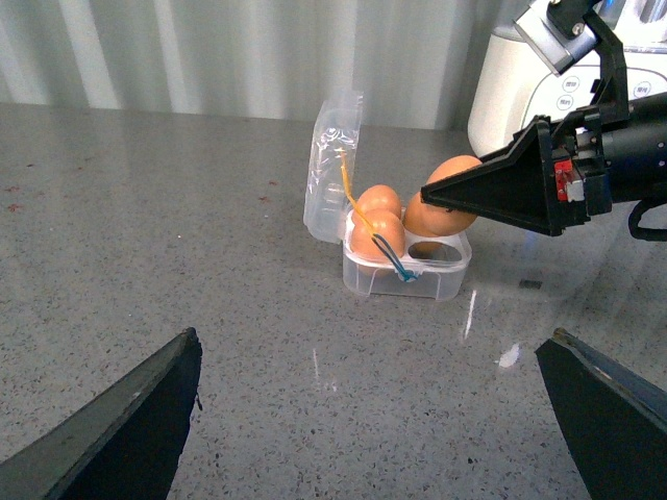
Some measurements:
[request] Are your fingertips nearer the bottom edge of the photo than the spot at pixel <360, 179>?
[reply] Yes.
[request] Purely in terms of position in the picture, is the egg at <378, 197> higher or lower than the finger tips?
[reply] The egg at <378, 197> is higher in the picture.
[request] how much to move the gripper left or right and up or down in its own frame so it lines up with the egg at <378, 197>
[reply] To line the gripper up with the egg at <378, 197> in its own frame, it should move 1.2 inches to the right and 2.4 inches down.
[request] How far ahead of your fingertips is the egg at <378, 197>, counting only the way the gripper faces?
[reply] Along the gripper's pointing direction, the egg at <378, 197> lies ahead of the fingertips by 9.6 inches.
